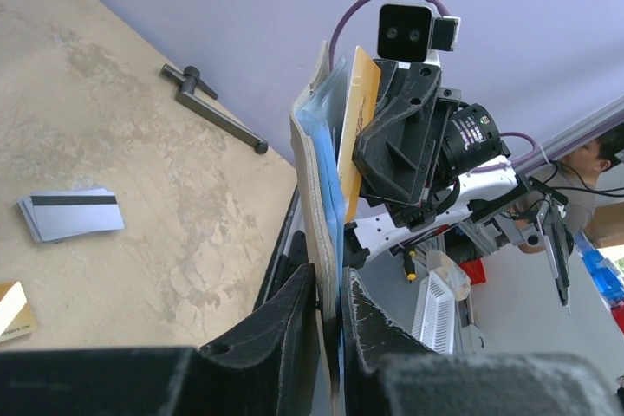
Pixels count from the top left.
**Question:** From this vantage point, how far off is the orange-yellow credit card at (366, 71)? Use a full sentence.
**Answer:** The z-distance from the camera to the orange-yellow credit card at (366, 71) is 0.18 meters.

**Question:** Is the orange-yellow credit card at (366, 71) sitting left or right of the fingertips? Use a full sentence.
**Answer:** In the photo, the orange-yellow credit card at (366, 71) is found to the right of the gripper.

